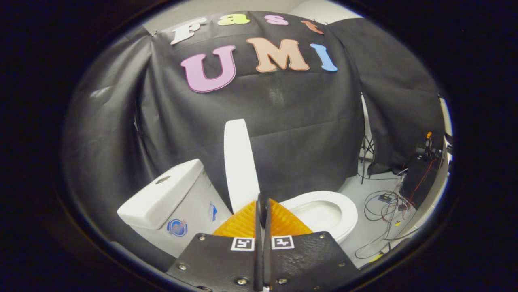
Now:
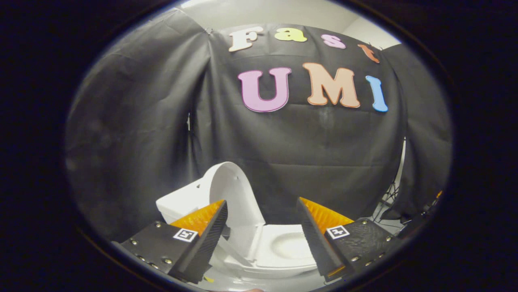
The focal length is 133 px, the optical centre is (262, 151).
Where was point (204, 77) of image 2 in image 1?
[146, 73]
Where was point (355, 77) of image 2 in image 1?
[300, 45]
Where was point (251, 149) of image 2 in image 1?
[208, 131]
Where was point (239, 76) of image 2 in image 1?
[182, 63]
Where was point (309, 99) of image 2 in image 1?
[257, 67]
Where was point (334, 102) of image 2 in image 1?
[283, 67]
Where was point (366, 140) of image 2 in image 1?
[325, 98]
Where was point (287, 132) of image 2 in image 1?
[241, 104]
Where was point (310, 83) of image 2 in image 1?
[256, 54]
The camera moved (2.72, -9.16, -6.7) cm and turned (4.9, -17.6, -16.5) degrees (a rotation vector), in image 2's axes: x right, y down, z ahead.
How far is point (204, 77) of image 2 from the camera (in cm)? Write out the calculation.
Match in image 1: (146, 73)
Lens distortion: too large to triangulate
Depth ≈ 71.5 cm
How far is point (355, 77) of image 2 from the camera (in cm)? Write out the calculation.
Match in image 1: (300, 45)
Lens distortion: too large to triangulate
Depth ≈ 56.7 cm
